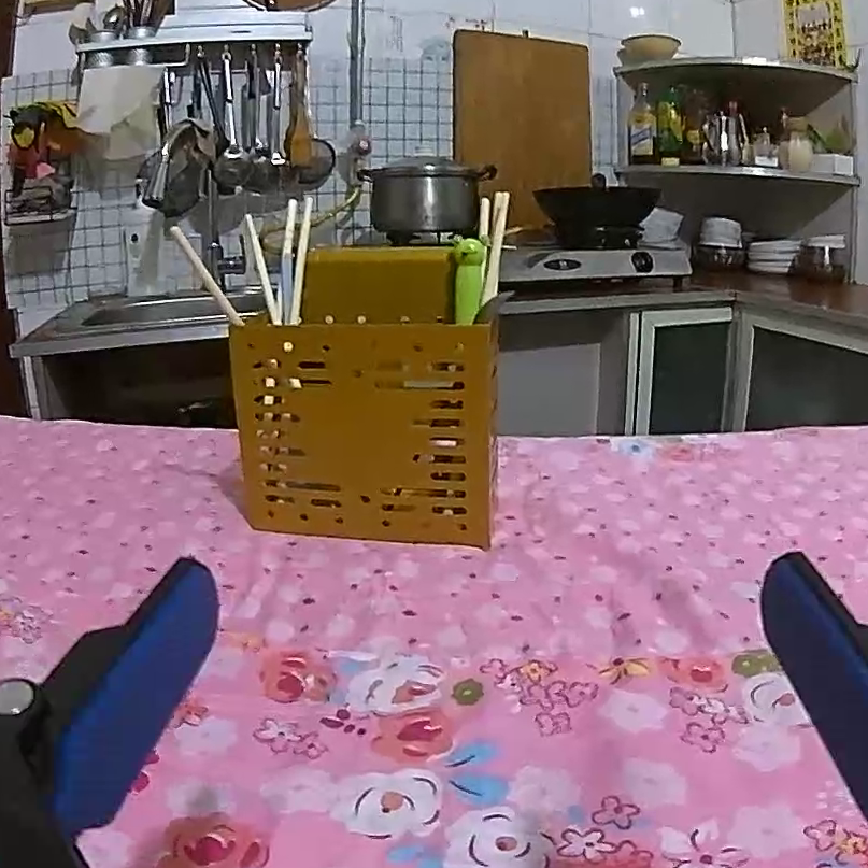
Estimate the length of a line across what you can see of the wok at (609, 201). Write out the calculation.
True size ≈ 28.4 cm
Edge pixels: (542, 209), (659, 196)
Size in pixels = √((659 - 542)² + (209 - 196)²) = 118 px
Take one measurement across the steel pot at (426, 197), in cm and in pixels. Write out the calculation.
True size ≈ 23.6 cm
Edge pixels: (370, 204), (478, 192)
Size in pixels = √((478 - 370)² + (204 - 192)²) = 109 px
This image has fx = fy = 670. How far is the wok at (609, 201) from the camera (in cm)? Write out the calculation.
Distance = focal length × true size / size in pixels = 670 × 28.4 / 118 = 161.3 cm
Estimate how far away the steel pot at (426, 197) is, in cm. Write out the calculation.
Distance = focal length × true size / size in pixels = 670 × 23.6 / 109 = 145.1 cm
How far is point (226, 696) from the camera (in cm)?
23.4
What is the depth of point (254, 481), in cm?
38.2
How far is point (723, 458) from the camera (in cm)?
49.3
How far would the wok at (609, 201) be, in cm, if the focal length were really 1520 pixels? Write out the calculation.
Distance = focal length × true size / size in pixels = 1520 × 28.4 / 118 = 365.8 cm
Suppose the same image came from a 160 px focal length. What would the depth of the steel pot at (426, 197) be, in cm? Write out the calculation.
Distance = focal length × true size / size in pixels = 160 × 23.6 / 109 = 34.6 cm
